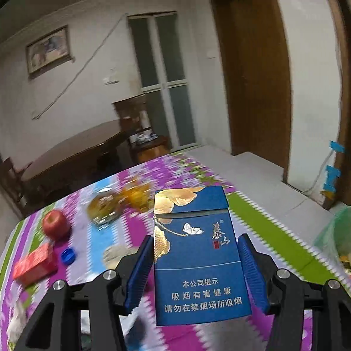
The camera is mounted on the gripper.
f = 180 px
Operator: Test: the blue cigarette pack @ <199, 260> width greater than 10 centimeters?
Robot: No
